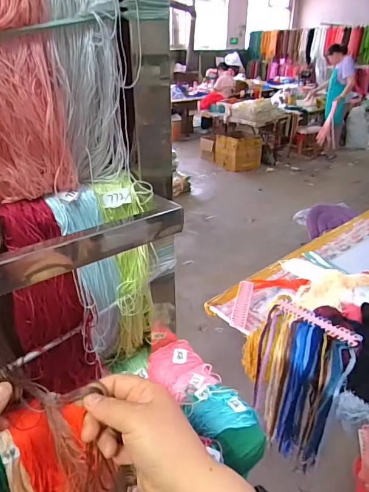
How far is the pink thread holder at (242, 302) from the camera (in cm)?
144.4
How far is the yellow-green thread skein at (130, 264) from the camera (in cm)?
48.1
